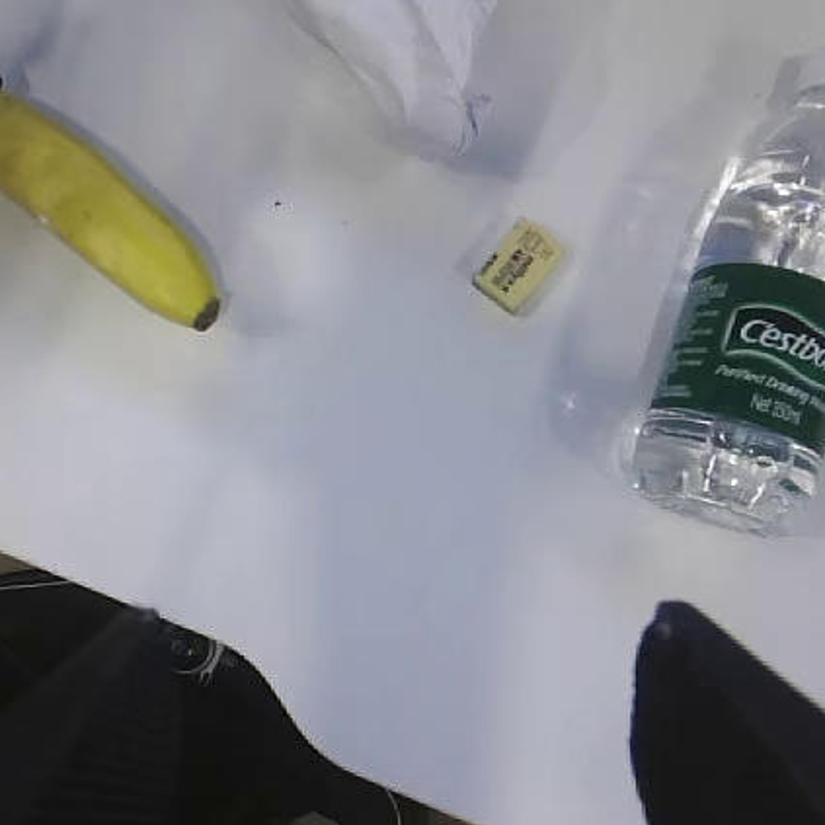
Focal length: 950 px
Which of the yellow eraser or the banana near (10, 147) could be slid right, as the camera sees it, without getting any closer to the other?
the yellow eraser
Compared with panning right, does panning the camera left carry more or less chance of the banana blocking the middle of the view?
more
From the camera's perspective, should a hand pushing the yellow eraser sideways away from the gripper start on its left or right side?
left
